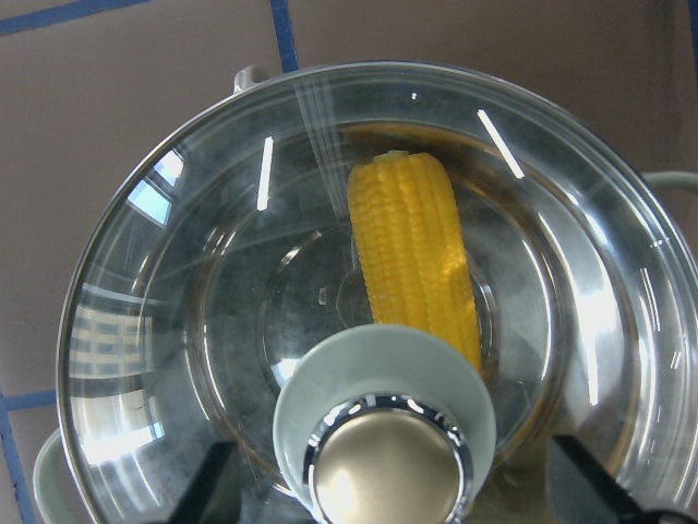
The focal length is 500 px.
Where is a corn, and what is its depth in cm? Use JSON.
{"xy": [404, 212], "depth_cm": 22.0}
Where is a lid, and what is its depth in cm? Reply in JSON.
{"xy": [219, 268], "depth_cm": 26.6}
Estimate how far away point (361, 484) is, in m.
0.13
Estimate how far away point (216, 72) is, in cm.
31.1
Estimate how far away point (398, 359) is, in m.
0.15
